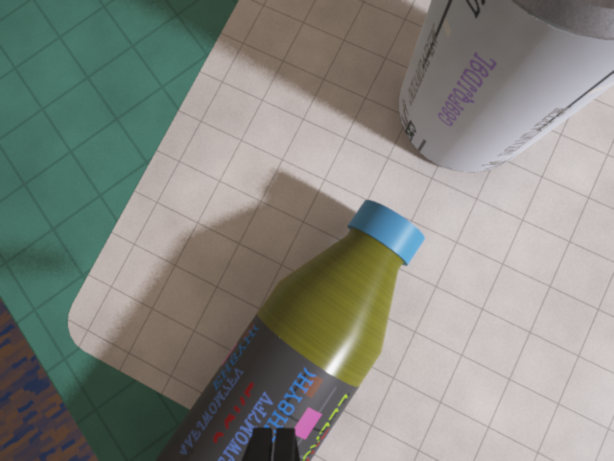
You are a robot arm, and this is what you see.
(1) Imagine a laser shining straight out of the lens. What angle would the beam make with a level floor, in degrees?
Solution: 82
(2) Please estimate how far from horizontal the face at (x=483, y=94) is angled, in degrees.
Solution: 90
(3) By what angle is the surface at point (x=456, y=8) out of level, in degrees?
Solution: 90
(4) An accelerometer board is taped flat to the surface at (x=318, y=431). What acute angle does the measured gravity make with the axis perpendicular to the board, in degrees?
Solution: 52
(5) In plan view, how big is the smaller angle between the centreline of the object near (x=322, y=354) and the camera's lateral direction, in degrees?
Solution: 55
